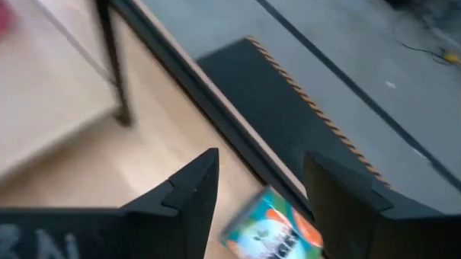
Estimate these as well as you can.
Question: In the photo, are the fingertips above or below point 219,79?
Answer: below

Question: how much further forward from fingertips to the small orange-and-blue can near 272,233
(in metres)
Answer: 0.043 m

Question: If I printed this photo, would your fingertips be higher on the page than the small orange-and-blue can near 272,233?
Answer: yes

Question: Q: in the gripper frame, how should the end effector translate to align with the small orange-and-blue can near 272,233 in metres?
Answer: 0.013 m to the right; 0.080 m down

